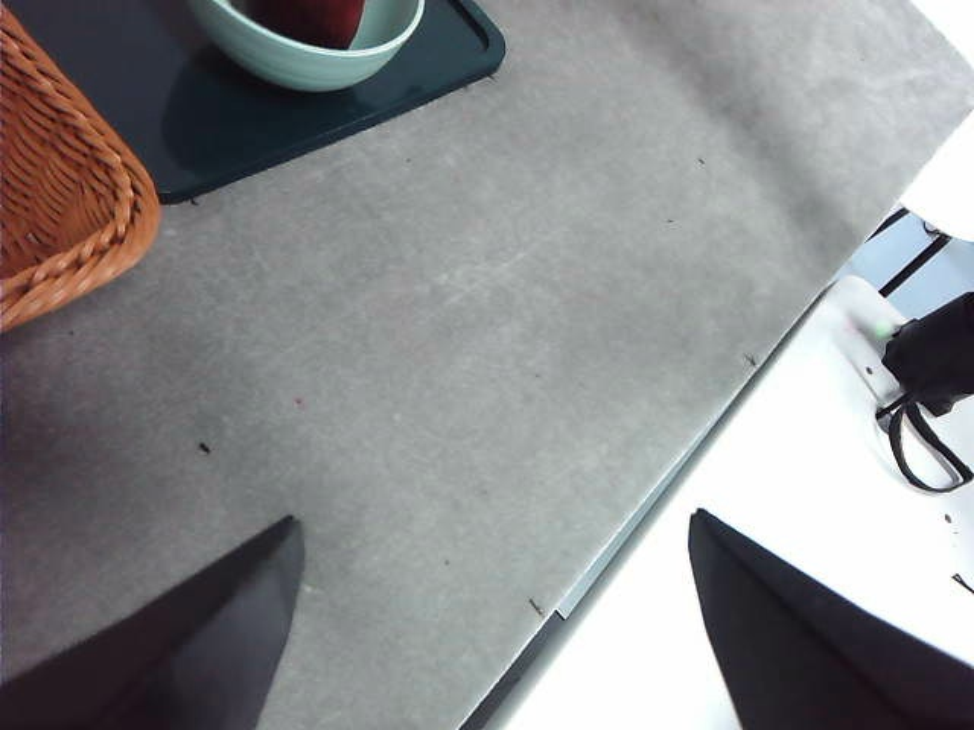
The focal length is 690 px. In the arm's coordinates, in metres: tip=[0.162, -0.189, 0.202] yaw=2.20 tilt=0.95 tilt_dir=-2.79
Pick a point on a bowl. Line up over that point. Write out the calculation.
Bowl: at (285, 61)
Going straight down, the gripper lands at: (338, 669)
Offset right in the picture ≈ -0.064 m
Offset up in the picture ≈ 0.247 m
Picture right, in the arm's axes = (cos(yaw), sin(yaw)) = (cos(2.20), sin(2.20)) = (-0.589, 0.808)
Picture up, in the arm's axes = (-sin(yaw), cos(yaw)) = (-0.808, -0.589)
Move = offset right × picture right + offset up × picture up = -0.064 × (-0.589, 0.808) + 0.247 × (-0.808, -0.589) = (-0.162, -0.197) m
Goal = tip + move = (0.162, -0.189) + (-0.162, -0.197) = (0.000, -0.386) m
Length of the move = √((-0.162)² + (-0.197)²) = 0.255 m
Lined up to begin with (within 0.02 m)? 0.255 ≥ 0.02, so no
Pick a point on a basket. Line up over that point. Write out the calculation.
Basket: at (79, 204)
Going straight down, the gripper lands at: (338, 669)
Offset right in the picture ≈ -0.124 m
Offset up in the picture ≈ 0.151 m
Picture right, in the arm's axes = (cos(yaw), sin(yaw)) = (cos(2.20), sin(2.20)) = (-0.589, 0.808)
Picture up, in the arm's axes = (-sin(yaw), cos(yaw)) = (-0.808, -0.589)
Move = offset right × picture right + offset up × picture up = -0.124 × (-0.589, 0.808) + 0.151 × (-0.808, -0.589) = (-0.049, -0.189) m
Goal = tip + move = (0.162, -0.189) + (-0.049, -0.189) = (0.113, -0.378) m
Length of the move = √((-0.049)² + (-0.189)²) = 0.195 m
Lined up to begin with (within 0.02 m)? 0.195 ≥ 0.02, so no
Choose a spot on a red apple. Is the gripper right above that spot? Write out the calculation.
Red apple: at (326, 23)
Going straight down, the gripper lands at: (338, 669)
Offset right in the picture ≈ -0.050 m
Offset up in the picture ≈ 0.287 m
Picture right, in the arm's axes = (cos(yaw), sin(yaw)) = (cos(2.20), sin(2.20)) = (-0.589, 0.808)
Picture up, in the arm's axes = (-sin(yaw), cos(yaw)) = (-0.808, -0.589)
Move = offset right × picture right + offset up × picture up = -0.050 × (-0.589, 0.808) + 0.287 × (-0.808, -0.589) = (-0.202, -0.209) m
Goal = tip + move = (0.162, -0.189) + (-0.202, -0.209) = (-0.040, -0.398) m
Length of the move = √((-0.202)² + (-0.209)²) = 0.291 m
Lined up (within 0.02 m)? 0.291 ≥ 0.02, so no
